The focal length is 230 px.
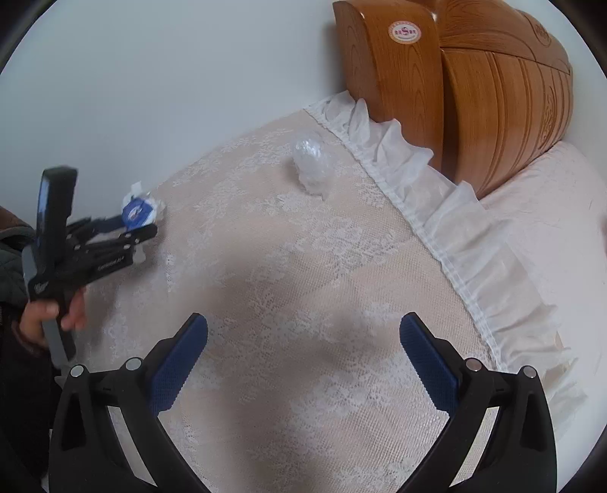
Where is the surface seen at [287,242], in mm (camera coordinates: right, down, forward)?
(-16, -7, 234)

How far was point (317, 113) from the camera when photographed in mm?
329

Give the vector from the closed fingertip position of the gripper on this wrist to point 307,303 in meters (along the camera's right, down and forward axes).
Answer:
(0.002, 0.010, 0.071)

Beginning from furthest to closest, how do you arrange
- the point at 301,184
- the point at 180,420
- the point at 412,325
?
the point at 301,184
the point at 180,420
the point at 412,325

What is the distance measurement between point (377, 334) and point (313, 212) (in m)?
0.138

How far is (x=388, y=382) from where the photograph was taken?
0.501 feet

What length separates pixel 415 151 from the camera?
24.8 centimetres

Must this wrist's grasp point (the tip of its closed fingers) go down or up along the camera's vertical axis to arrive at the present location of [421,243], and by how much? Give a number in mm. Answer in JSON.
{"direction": "up", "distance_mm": 42}

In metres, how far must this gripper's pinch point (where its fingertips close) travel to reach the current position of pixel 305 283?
0.081

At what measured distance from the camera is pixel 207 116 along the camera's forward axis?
29.6cm

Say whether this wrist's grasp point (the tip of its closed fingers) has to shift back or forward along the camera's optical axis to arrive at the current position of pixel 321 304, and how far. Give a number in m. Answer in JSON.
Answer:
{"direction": "forward", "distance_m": 0.067}

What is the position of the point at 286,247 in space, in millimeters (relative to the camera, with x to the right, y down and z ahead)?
(-17, -2, 231)

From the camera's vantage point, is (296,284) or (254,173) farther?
(254,173)

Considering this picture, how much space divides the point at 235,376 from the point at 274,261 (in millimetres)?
117

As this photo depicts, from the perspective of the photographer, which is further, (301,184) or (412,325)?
(301,184)

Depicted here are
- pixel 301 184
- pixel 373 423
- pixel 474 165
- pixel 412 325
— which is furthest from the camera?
pixel 474 165

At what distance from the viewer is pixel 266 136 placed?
33.0cm

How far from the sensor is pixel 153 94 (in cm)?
22.5

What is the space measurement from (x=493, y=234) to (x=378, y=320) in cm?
14.5

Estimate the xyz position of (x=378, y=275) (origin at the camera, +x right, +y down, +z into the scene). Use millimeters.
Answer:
(66, 23, 197)

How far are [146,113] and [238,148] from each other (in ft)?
0.538

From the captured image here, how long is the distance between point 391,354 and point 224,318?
0.506ft

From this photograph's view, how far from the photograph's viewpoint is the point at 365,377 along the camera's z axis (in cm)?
15.9

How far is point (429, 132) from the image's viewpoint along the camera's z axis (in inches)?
12.27

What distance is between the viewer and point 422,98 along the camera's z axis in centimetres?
26.4

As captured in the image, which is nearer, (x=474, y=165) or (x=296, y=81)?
(x=296, y=81)

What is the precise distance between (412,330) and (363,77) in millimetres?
323
